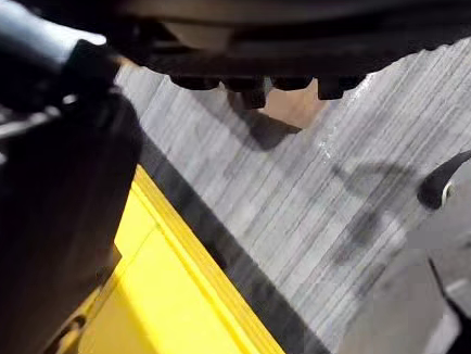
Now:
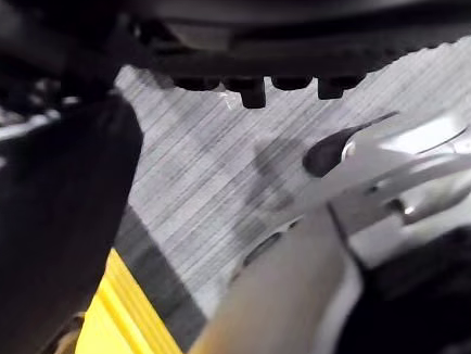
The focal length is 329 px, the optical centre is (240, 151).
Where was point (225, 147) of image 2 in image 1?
[332, 194]
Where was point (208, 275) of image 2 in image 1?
[342, 328]
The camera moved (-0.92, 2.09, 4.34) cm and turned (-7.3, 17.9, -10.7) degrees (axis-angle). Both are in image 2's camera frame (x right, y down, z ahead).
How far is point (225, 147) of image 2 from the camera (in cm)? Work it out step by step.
Match in image 1: (332, 194)
Lens distortion: small
With the camera's turn undone = (332, 194) rotated by (7.3, -17.9, 10.7) degrees = (222, 157)
Parallax in y = 157 - 147 = 10 px
Pixels from centre = 157 - 151 = 6 px
Depth = (focal length * move down - pixels from centre * move ahead) / parallax = (329 * 2.09 - 6 * 4.34) / 10 = (687.61 - 26.04) / 10 = 661.57 / 10 = 66.2 cm
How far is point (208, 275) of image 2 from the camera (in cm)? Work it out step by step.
Match in image 1: (342, 328)
Lens distortion: small
With the camera's turn undone = (342, 328) rotated by (7.3, -17.9, 10.7) degrees = (206, 278)
Parallax in y = 278 - 275 = 3 px, too small to triangulate
Depth by eye ≈ 65.5 cm
